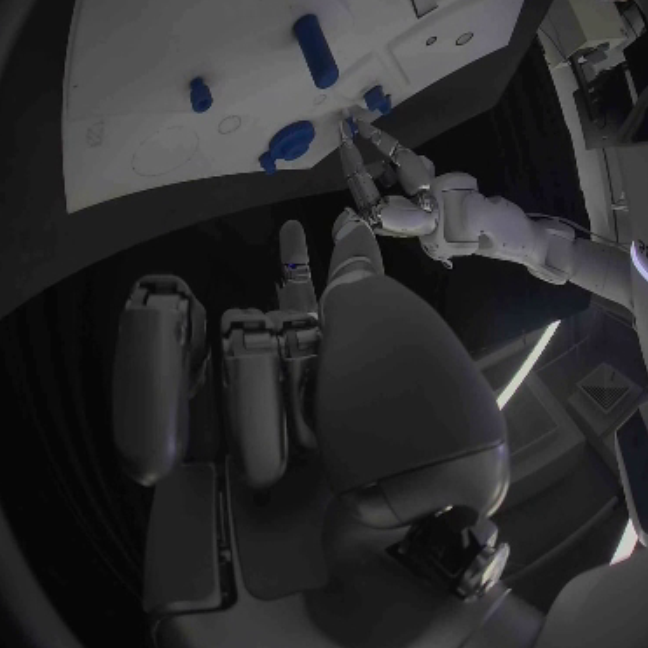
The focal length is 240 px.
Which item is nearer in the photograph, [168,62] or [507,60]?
[168,62]

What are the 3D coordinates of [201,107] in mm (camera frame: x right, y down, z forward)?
(-83, -108, 115)

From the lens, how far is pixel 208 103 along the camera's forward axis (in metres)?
0.115

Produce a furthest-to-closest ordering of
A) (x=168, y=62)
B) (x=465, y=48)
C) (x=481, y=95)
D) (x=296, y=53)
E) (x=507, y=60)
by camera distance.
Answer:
(x=481, y=95) → (x=507, y=60) → (x=465, y=48) → (x=296, y=53) → (x=168, y=62)

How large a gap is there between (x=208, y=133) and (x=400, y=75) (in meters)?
0.245

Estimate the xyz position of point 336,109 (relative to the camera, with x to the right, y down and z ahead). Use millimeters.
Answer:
(13, -227, 259)

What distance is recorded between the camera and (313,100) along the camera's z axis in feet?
0.718

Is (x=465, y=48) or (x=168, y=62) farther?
(x=465, y=48)

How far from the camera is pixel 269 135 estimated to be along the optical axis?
25.1 cm

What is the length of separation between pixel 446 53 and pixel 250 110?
254 millimetres

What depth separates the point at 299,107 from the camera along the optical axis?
222 mm

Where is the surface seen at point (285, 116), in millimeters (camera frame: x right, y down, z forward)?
(-48, -190, 227)

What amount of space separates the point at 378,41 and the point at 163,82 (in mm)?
192

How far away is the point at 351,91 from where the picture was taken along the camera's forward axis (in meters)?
0.224

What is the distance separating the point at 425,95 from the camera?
12.40 inches

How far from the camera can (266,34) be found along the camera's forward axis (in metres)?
0.098

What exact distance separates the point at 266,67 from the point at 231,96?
0.118ft

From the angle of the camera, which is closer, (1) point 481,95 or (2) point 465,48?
(2) point 465,48

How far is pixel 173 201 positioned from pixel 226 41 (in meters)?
0.239

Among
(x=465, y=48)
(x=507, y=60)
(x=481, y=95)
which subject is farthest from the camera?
(x=481, y=95)

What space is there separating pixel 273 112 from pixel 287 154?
0.245ft

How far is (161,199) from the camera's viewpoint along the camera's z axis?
0.822ft

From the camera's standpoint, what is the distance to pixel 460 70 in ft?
0.823
